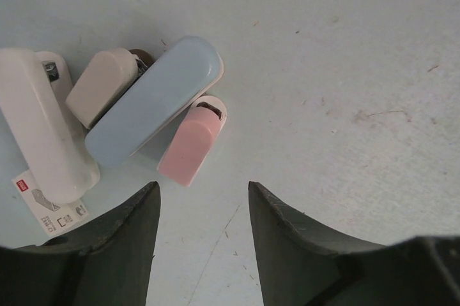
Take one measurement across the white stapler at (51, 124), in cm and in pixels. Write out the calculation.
True span ~ 10.0 cm
Endpoints: (15, 48), (84, 194)
Span in pixels = sqrt((84 - 15)**2 + (194 - 48)**2) = 161 px
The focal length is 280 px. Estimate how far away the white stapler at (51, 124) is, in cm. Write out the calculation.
Distance = focal length * true span / span in pixels = 280 * 10.0 / 161 = 17.4 cm
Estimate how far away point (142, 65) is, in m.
0.179
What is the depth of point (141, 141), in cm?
17.1
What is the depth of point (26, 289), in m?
0.044
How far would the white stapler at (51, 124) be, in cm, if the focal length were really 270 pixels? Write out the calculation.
Distance = focal length * true span / span in pixels = 270 * 10.0 / 161 = 16.8 cm
